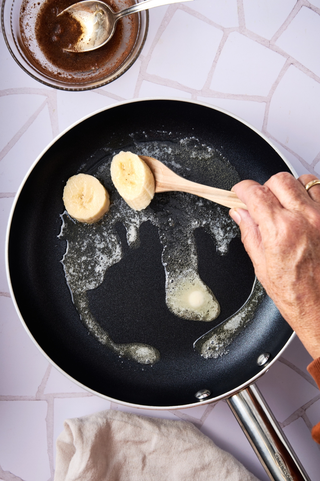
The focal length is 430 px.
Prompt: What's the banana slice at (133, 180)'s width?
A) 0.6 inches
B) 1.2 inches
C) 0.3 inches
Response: B

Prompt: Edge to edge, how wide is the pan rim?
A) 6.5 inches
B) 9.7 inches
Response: B

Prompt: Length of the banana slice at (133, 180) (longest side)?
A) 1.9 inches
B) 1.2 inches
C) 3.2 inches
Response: A

